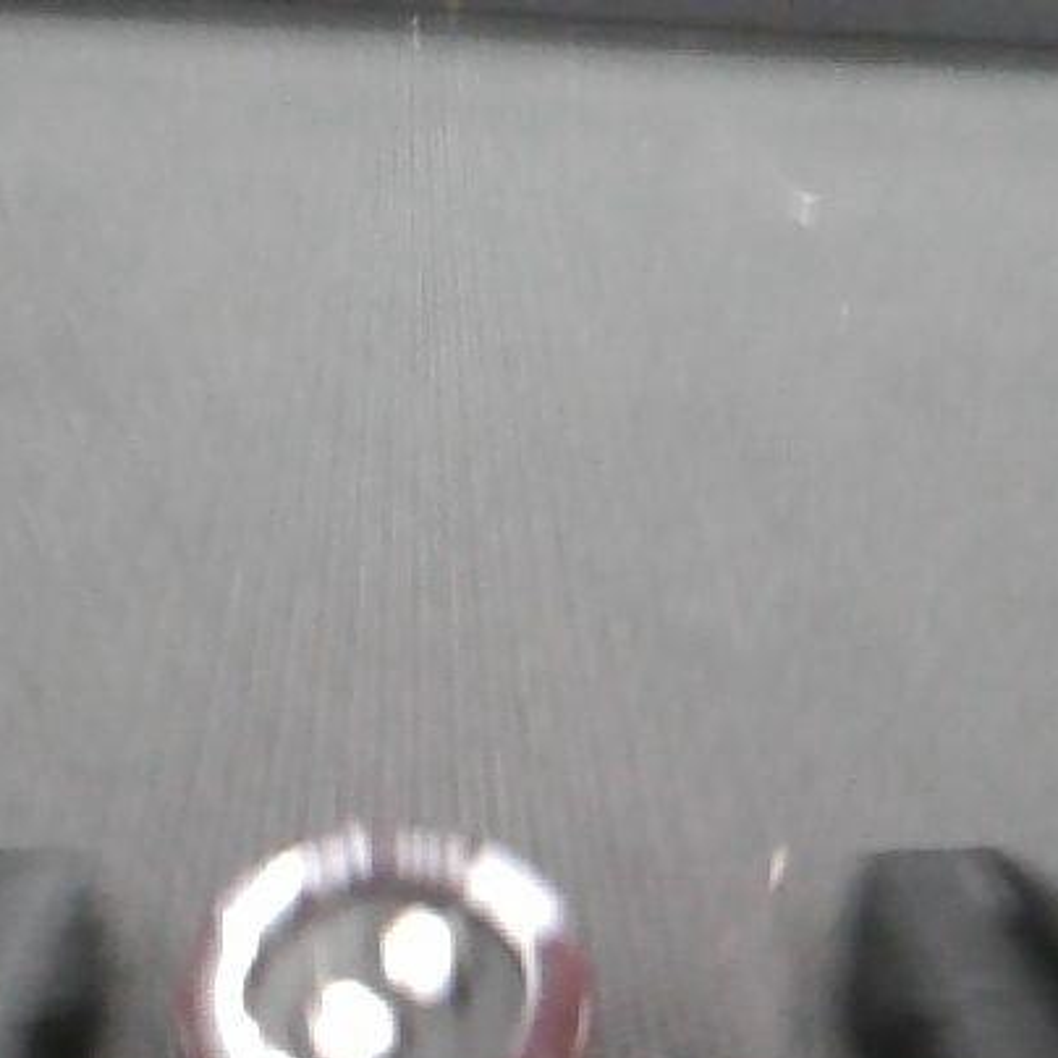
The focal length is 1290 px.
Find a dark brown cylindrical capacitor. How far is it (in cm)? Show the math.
Pixel: (383, 1020)
Endpoints: (182, 1040), (587, 1040)
Apparent size = 587 - 182 = 405 px
Real size ≈ 2.6 cm
Depth = focal length * real size / apparent size = 1290 * 2.6 / 405 = 8.3 cm
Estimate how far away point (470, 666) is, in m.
0.19
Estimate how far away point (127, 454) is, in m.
0.23
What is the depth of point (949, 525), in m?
0.23
